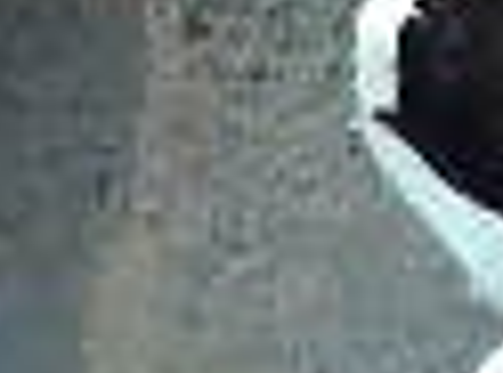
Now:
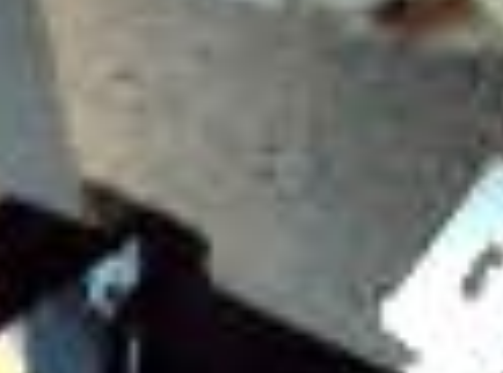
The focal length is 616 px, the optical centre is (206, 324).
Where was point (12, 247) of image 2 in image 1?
out of view
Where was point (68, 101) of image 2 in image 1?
out of view
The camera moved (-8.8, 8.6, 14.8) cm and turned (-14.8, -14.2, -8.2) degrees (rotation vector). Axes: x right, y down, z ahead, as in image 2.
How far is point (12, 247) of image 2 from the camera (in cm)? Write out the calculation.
Match in image 1: out of view, so can't triangulate
Estimated depth ≈ 31.6 cm
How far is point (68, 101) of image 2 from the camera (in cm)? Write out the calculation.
Match in image 1: out of view, so can't triangulate
Estimated depth ≈ 15.1 cm
